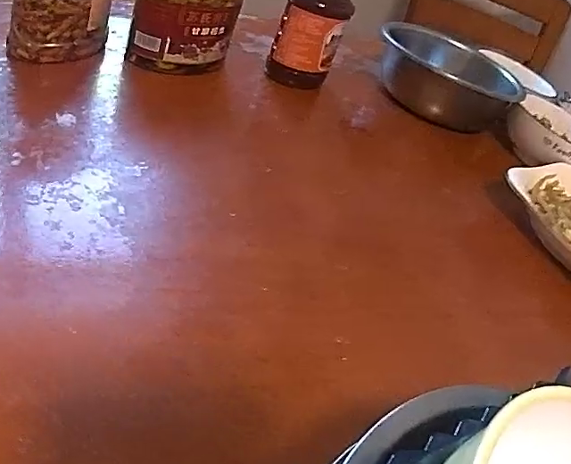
Q1. How much farther away does the surface at 343,120 sit than the round wooden table at 74,305?
A1. 23.3cm

Q2. Looking at this photo, what's the depth of the sauce bottle at 311,20?
A2. 47.9cm

Q3. What depth does the camera see the surface at 210,407 at?
A3. 23.8cm

Q4. Camera-to-surface at 393,308 range?
A4. 32.0cm

Q5. Range to the surface at 554,446?
A5. 13.7cm

Q6. Report the depth value at the surface at 331,243.
A6. 35.2cm

Q7. Which is further off, the surface at 360,410 or the surface at 278,1?
A7. the surface at 278,1

